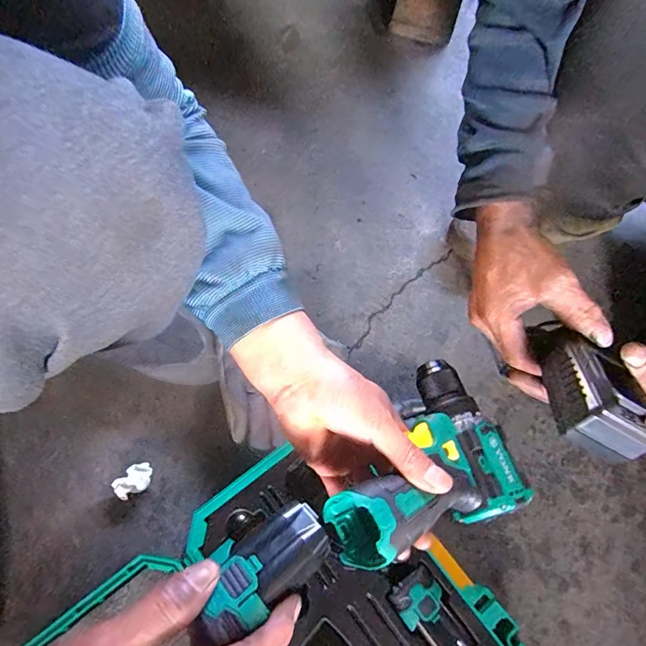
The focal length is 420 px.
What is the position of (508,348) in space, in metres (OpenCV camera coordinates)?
(0.156, 0.022, 0.360)

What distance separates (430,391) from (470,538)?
0.776ft

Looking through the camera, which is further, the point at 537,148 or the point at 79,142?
the point at 537,148

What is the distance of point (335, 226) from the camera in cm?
66.3

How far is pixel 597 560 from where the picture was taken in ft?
1.655

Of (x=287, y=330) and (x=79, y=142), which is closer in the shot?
(x=79, y=142)

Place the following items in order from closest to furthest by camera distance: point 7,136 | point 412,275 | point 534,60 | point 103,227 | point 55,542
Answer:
point 7,136 < point 103,227 < point 534,60 < point 55,542 < point 412,275

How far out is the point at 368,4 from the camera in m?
0.830

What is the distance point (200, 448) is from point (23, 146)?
445 millimetres

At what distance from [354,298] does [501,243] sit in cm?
27.7

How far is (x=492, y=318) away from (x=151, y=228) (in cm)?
28.2

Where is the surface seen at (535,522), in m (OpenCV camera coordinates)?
(0.257, 0.242, 0.512)

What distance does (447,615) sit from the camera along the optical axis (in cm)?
42.6

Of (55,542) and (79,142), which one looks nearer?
(79,142)

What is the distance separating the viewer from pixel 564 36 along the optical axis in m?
0.322

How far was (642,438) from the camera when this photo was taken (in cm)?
29.7

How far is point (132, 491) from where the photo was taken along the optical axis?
490mm

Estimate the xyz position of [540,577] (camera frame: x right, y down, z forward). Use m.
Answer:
(0.256, 0.301, 0.496)

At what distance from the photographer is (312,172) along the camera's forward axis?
0.711 meters

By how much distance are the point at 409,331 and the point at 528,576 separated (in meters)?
0.329

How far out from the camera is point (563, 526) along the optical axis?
1.690ft

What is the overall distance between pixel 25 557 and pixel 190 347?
0.300m

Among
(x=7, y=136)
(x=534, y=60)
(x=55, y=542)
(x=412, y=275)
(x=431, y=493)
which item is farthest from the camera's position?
(x=412, y=275)
